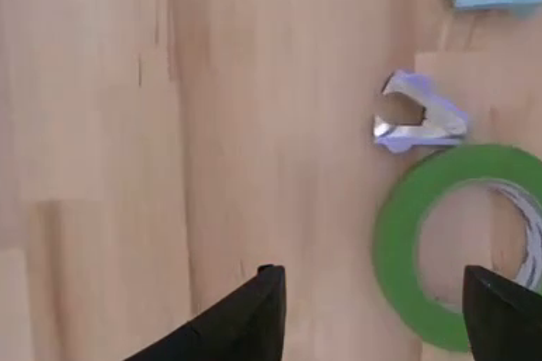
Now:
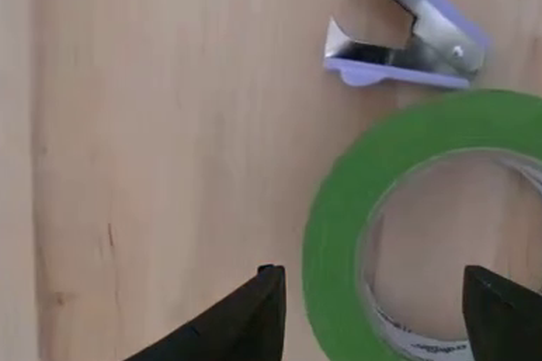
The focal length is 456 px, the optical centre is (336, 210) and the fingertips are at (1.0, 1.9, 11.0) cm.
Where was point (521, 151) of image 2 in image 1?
[498, 177]
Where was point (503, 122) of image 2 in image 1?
[486, 163]
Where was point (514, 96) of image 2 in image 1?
[488, 145]
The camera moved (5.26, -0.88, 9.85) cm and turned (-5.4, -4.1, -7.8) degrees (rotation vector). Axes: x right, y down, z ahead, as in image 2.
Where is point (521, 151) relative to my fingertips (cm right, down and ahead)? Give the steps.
Same point in image 1: (498, 177)
Lens distortion: small
With the camera's turn undone = (498, 177) rotated by (5.4, 4.1, 7.8) degrees = (544, 157)
Shift in x = 544 − 521 = 23 px
Pixels from centre = 544 − 336 = 208 px
Depth = (focal length × move right − pixels from centre × move ahead) / shift = (456 × 5.26 − 208 × 9.85) / 23 = (2398.56 − 2048.8) / 23 = 349.76 / 23 = 15.2 cm
Right of the camera = (x − centre x) × depth / focal length = (521 − 336) × 15.2 / 456 = 6.2 cm
Down from the camera = (y − centre y) × depth / focal length = (151 − 210) × 15.2 / 456 = -2.0 cm
From the fingertips = (right, down, depth) − fingertips = (6.2, -2.0, 15.2) − (1.0, 1.9, 11.0) = (5.2, -3.9, 4.2) cm
Between the fingers? no
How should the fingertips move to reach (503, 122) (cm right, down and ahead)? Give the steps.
Same point in image 1: (486, 163)
Lens distortion: small, but the parallax is too slight for a reliable depth
Estimated depth ≈ 14.9 cm
Right of the camera = (x − centre x) × depth / focal length = (503 − 336) × 14.9 / 456 = 5.5 cm
Down from the camera = (y − centre y) × depth / focal length = (122 − 210) × 14.9 / 456 = -2.9 cm
From the fingertips = (right, down, depth) − fingertips = (5.5, -2.9, 14.9) − (1.0, 1.9, 11.0) = (4.5, -4.8, 3.9) cm
Between the fingers? no
